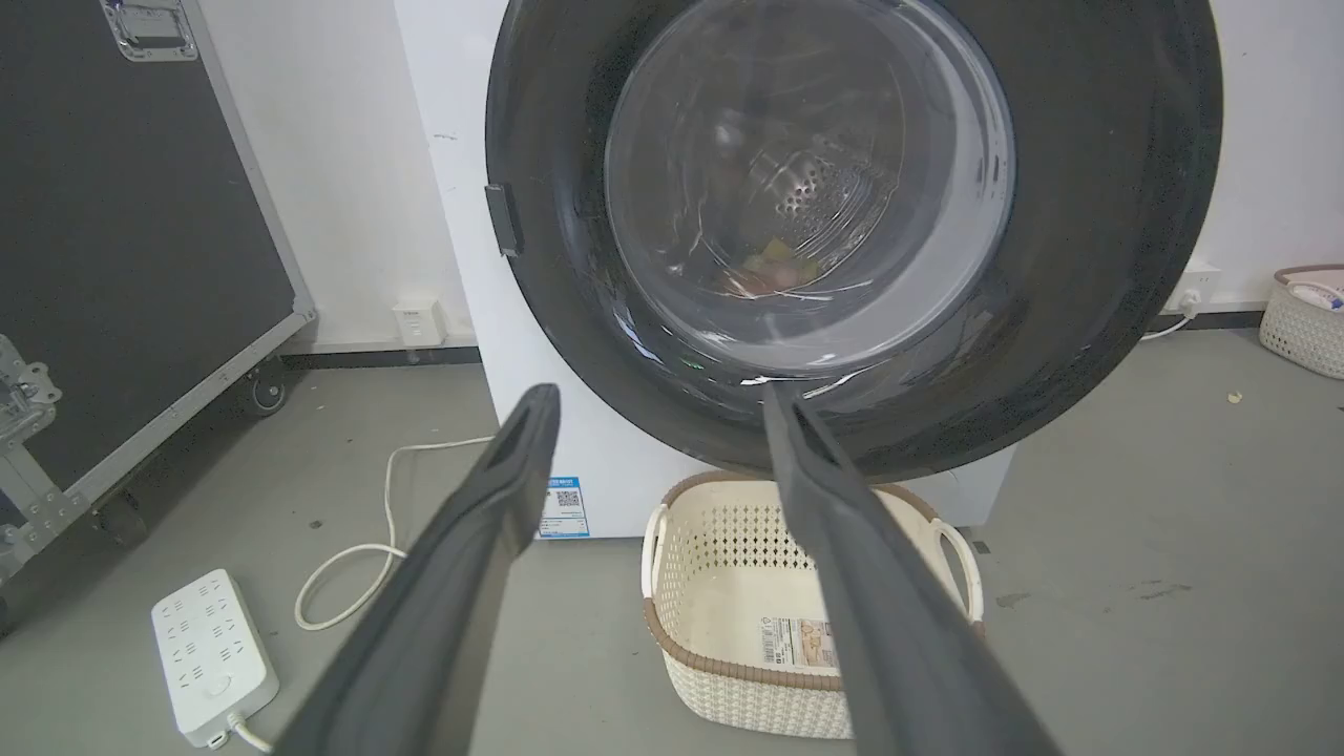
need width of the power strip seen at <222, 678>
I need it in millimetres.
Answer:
108 millimetres
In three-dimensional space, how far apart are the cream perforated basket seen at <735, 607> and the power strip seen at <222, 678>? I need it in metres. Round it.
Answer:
0.60 metres
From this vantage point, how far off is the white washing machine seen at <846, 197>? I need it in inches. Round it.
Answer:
19 inches
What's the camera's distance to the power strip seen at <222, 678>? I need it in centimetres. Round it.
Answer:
56 centimetres
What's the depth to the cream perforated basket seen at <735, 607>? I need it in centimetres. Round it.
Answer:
63 centimetres
